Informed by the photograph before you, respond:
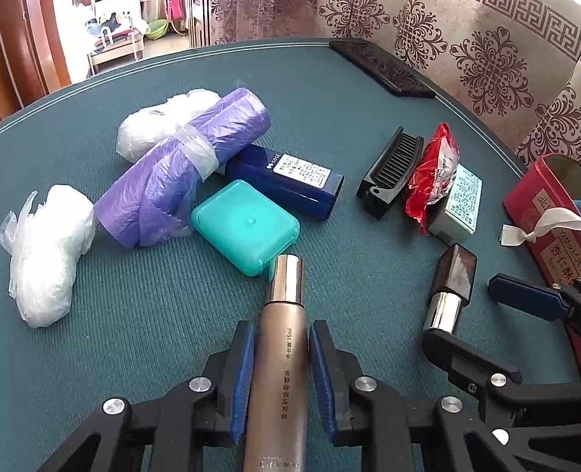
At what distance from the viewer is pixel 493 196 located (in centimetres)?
21.7

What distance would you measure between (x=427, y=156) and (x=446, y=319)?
0.121m

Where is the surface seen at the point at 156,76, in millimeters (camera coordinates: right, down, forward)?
(-152, -187, 268)

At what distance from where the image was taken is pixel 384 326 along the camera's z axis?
138mm

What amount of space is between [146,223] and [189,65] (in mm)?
262

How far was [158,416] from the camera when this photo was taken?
6.2 centimetres

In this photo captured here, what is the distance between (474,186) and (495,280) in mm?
72

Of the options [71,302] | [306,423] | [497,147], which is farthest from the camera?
[497,147]

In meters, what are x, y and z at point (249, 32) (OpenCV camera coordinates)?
(-0.068, -0.362, 0.413)

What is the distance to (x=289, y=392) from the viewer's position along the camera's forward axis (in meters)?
0.100

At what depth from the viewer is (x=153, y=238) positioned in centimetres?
14.0

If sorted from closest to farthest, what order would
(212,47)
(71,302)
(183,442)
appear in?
(183,442) → (71,302) → (212,47)

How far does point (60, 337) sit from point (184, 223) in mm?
96

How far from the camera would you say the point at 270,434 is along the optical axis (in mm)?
90

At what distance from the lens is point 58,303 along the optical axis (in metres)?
0.103

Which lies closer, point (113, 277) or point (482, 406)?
point (482, 406)

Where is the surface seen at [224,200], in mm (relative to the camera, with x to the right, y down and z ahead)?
(-35, -19, 151)

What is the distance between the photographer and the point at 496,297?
149mm

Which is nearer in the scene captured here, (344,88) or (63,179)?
(63,179)

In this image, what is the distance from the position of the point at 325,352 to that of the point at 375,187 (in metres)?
0.115

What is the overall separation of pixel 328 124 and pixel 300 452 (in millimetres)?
234

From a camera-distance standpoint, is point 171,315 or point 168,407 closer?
point 168,407

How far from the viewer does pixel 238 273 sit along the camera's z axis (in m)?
0.145
